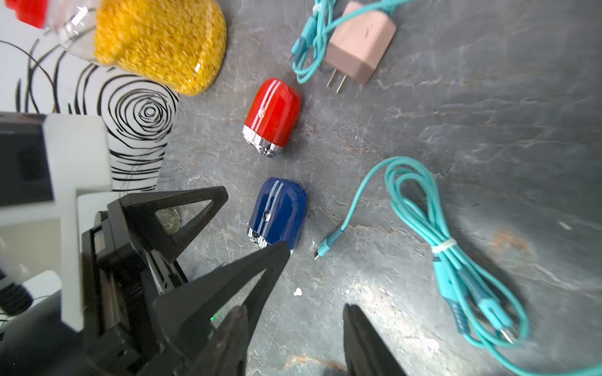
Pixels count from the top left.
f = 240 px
**Question:** Pick the nearer of the surface at (439, 155) and the surface at (79, 320).
**Answer:** surface at (79, 320)

**Question:** Pick the nearer of the surface at (423, 198) and the surface at (322, 234).
**Answer:** surface at (423, 198)

**Question:** Pick the nearer of the surface at (330, 43) and the surface at (89, 103).
**Answer:** surface at (330, 43)

**Question:** distance camera the surface at (430, 94)
Report lengths in cm. Number only.
**Answer:** 17.9

**Question:** Next, the distance between the surface at (430, 94) and the surface at (330, 43). Report lengths in cm. Number only.
**Answer:** 9.0

**Question:** How far from the surface at (79, 320) is the surface at (423, 198)? Report lengths in cm. Number only.
**Answer:** 21.3

**Question:** Distance from the surface at (89, 103) to the surface at (439, 155)? Report lengths in cm. Number only.
**Answer:** 52.3

